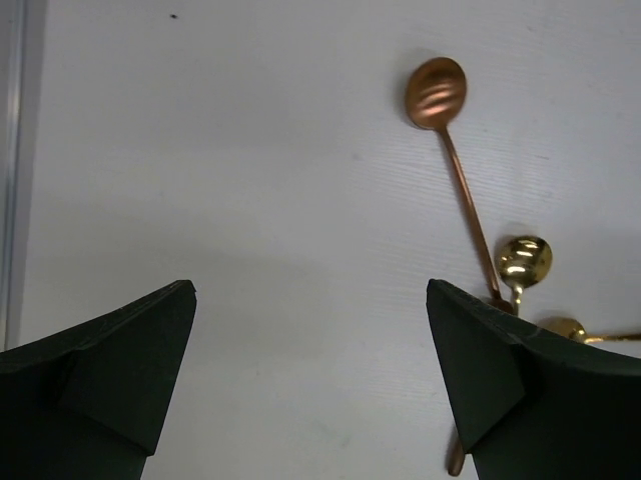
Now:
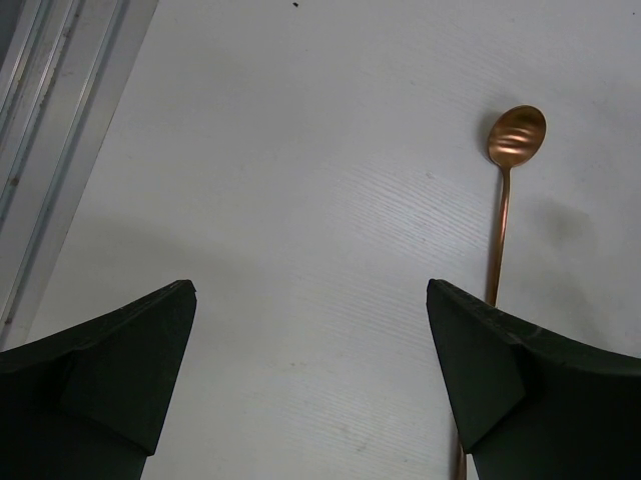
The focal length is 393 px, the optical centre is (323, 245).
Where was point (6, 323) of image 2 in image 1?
hidden
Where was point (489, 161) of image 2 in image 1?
[417, 127]
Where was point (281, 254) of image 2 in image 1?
[220, 270]
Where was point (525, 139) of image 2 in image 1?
[447, 93]
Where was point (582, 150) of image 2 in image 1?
[526, 86]
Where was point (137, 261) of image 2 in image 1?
[90, 304]
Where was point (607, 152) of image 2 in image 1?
[558, 81]
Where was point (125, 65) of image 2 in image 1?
[35, 122]
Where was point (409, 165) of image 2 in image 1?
[329, 152]
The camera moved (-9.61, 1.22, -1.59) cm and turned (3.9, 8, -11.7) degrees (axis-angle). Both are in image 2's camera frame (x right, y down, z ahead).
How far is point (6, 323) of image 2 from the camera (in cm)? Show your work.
In image 1: hidden, so can't triangulate
Depth by eye ~ 30.7 cm
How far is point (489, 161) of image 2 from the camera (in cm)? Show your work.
In image 1: (417, 127)
Lens distortion: small
Without the rotation = (417, 127) rotated by (-3.9, -8, 11.7) degrees = (378, 173)
Disparity in x = 378 - 489 = -111 px
Pixels from centre = 378 - 323 = 55 px
Depth = (focal length * move right - pixels from centre * move ahead) / disparity = (393 * (-9.61) - 55 * (-1.59)) / (-111) = (-3776.73 - (-87.45)) / (-111) = -3689.28 / (-111) = 33.2 cm
